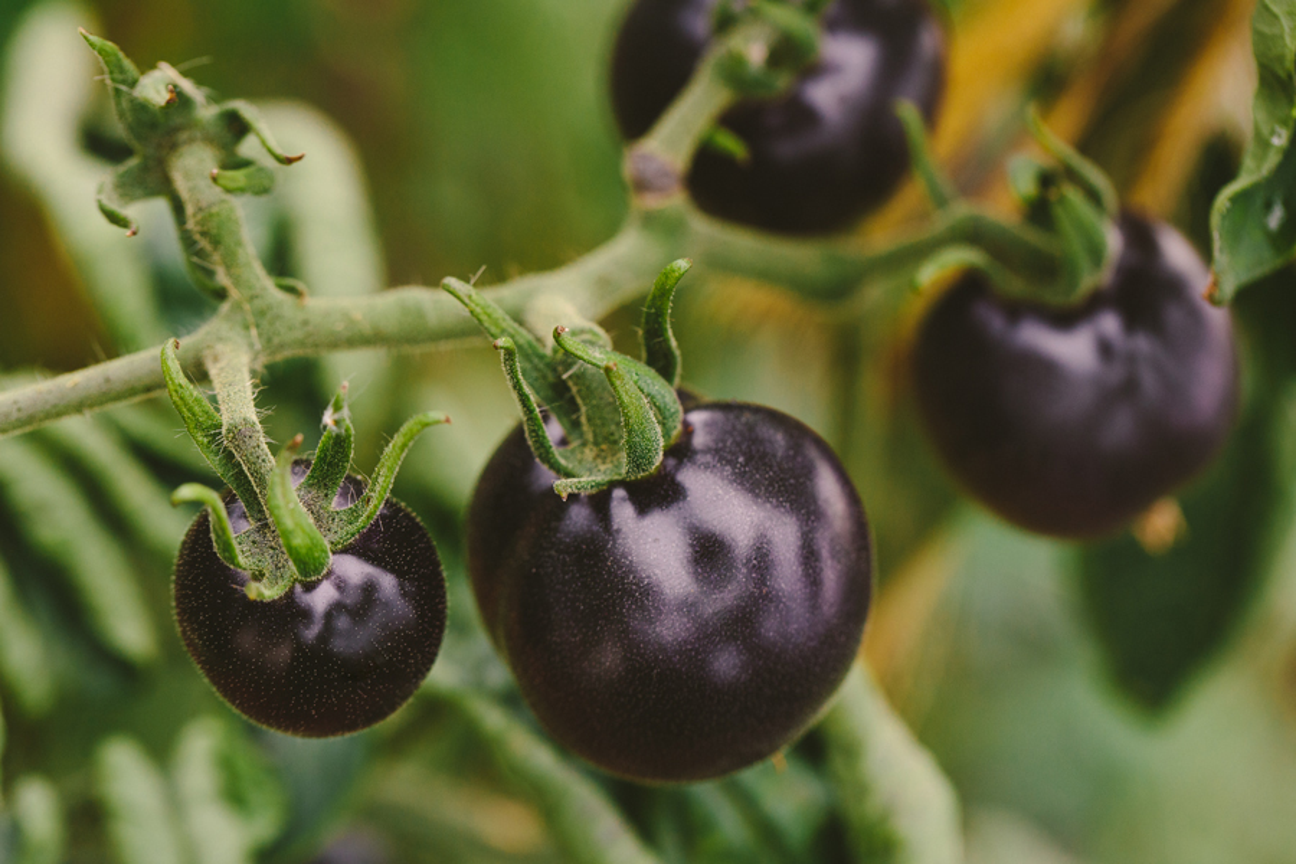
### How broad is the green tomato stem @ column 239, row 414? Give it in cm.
0.4 centimeters.

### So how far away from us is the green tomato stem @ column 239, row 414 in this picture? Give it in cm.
14.8 centimeters.

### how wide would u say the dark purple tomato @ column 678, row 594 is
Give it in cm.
4.0 centimeters.

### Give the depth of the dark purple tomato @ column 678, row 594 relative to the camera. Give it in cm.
15.9 centimeters.

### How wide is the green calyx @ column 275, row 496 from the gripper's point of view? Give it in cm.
2.3 centimeters.

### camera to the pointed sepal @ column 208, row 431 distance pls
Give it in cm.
14.7 centimeters.

